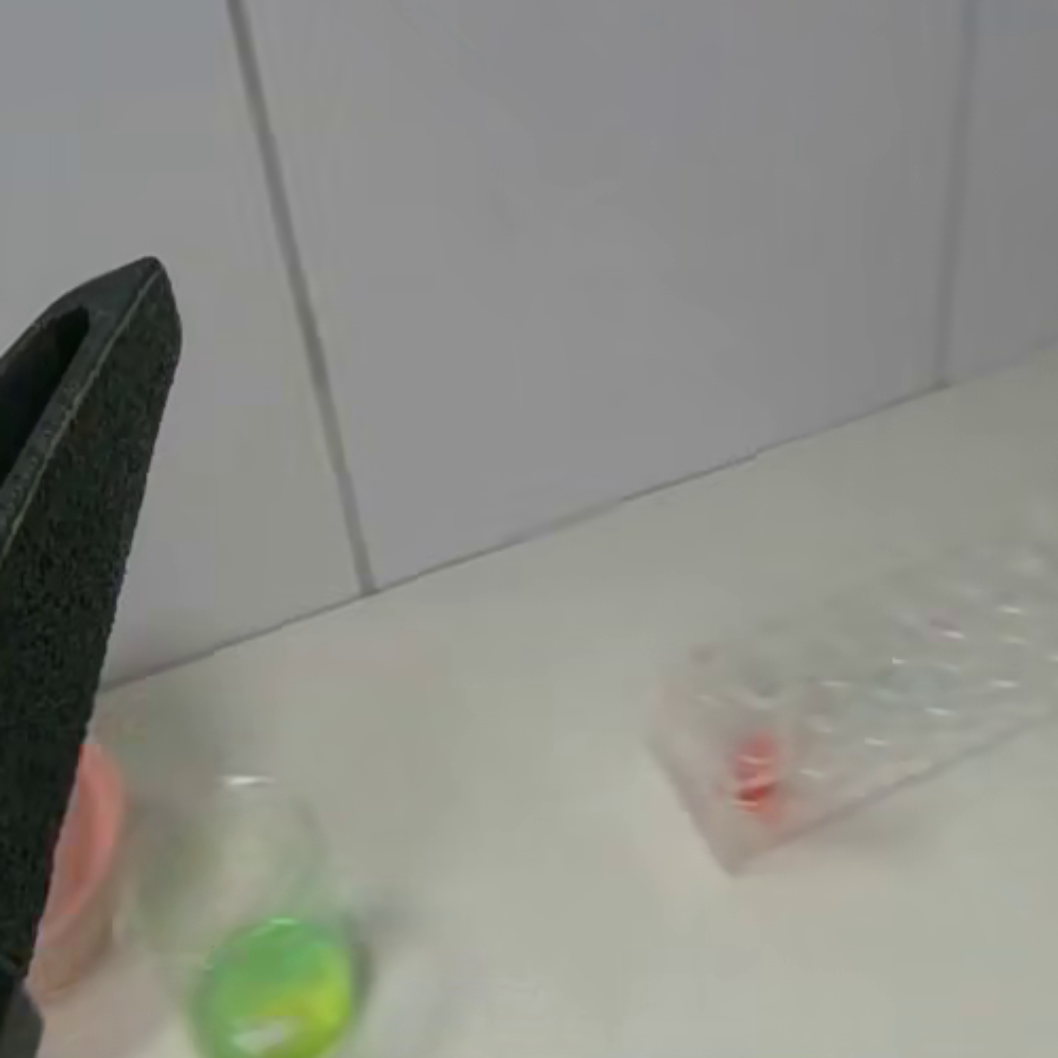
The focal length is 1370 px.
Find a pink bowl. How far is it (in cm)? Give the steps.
Pixel: (87, 923)
Endpoints: (63, 989), (110, 759)
Size in the image = √((110 − 63)² + (989 − 759)²) = 235 px
True size ≈ 10.4 cm
Depth = focal length × true size ÷ size in the image = 1370 × 10.4 ÷ 235 = 60.6 cm
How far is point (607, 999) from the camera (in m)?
0.595
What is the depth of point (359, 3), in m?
0.606
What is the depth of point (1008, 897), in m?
0.621
